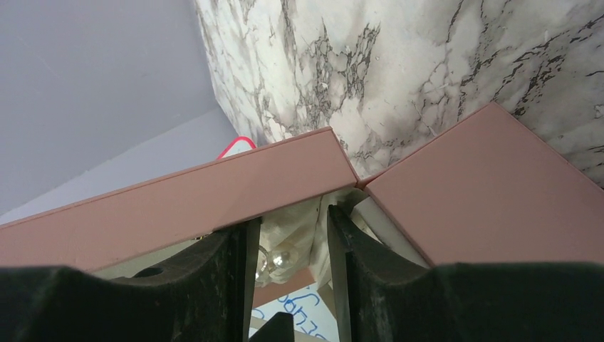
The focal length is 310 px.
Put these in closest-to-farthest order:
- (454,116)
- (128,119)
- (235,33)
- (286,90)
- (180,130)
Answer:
(454,116)
(286,90)
(235,33)
(128,119)
(180,130)

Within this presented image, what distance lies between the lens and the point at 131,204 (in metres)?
0.115

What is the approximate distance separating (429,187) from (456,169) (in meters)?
0.014

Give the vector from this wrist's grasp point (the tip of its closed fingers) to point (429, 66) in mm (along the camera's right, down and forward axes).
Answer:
(72, -75, 13)

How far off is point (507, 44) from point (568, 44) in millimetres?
21

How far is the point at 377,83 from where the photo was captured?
0.674ft

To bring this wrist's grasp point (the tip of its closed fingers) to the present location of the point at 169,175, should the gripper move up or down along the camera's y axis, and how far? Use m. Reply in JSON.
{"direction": "up", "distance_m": 0.018}

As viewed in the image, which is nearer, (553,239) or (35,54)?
(553,239)

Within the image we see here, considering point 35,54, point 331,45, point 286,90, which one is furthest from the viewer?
point 35,54

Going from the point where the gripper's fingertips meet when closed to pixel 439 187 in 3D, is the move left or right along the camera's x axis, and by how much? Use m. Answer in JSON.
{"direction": "right", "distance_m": 0.058}

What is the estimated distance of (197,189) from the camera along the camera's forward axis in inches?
4.65

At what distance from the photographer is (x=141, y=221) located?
11.1cm

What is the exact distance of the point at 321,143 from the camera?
0.130 meters

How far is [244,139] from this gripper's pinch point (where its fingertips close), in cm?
39.3

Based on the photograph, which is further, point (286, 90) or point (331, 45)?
point (286, 90)

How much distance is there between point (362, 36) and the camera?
0.194m

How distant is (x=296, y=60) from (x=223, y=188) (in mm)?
204

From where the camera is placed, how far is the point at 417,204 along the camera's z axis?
0.117m

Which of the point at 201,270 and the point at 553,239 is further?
the point at 553,239

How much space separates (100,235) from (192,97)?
2.210 feet

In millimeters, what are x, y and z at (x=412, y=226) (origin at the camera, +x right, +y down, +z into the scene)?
(40, 20, 113)

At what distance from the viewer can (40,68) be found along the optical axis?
449 mm

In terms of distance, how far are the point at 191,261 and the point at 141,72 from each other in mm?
595

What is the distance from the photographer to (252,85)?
44.3 cm

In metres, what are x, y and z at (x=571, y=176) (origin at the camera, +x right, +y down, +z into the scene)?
(0.106, 0.001, 0.121)

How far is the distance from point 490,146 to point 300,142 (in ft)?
0.260

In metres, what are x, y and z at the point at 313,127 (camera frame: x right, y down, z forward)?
(0.011, -0.048, 0.332)
